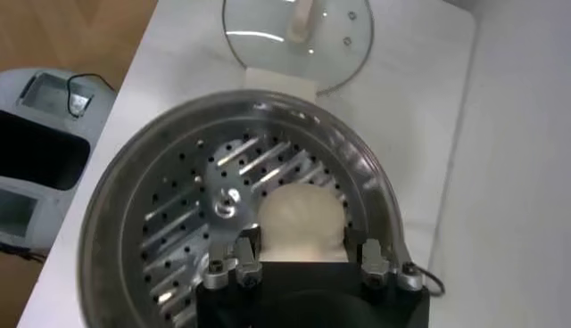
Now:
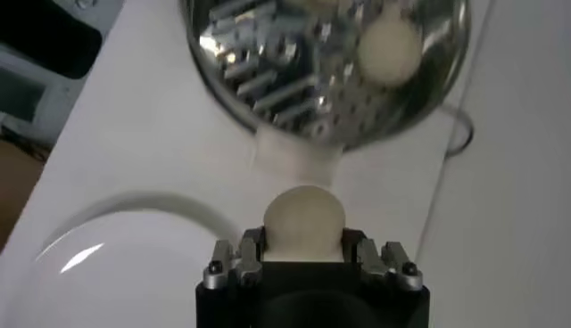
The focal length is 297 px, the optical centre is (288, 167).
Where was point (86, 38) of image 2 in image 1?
[74, 151]
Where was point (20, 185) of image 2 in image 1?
[21, 286]
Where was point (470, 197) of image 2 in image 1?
out of view
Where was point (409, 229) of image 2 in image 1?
out of view
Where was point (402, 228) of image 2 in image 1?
out of view
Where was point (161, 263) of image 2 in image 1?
out of view
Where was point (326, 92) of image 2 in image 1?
hidden
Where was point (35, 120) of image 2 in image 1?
[27, 234]
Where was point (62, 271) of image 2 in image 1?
out of view
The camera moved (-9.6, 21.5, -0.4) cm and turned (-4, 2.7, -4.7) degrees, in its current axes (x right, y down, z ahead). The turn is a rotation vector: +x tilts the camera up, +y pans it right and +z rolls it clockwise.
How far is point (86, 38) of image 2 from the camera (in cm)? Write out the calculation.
Match in image 1: (74, 151)
Lens distortion: small
With the camera's turn undone = (74, 151) rotated by (4, -2.7, 4.7) degrees = (53, 110)
Parallax in y = 110 − 38 = 72 px
Pixels from centre = 110 − 167 = -57 px
Depth = (focal length × move down − pixels from centre × move ahead) / parallax = (297 × 21.5 − (-57) × (-0.4)) / 72 = (6385.5 − 22.8) / 72 = 6362.7 / 72 = 88.4 cm
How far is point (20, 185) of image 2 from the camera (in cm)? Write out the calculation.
Match in image 1: (21, 286)
Lens distortion: small
With the camera's turn undone = (21, 286) rotated by (4, -2.7, 4.7) degrees = (-7, 244)
Parallax in y = 244 − 185 = 59 px
Pixels from centre = 244 − 167 = 77 px
Depth = (focal length × move down − pixels from centre × move ahead) / parallax = (297 × 21.5 − 77 × (-0.4)) / 59 = (6385.5 − (-30.8)) / 59 = 6416.3 / 59 = 108.8 cm
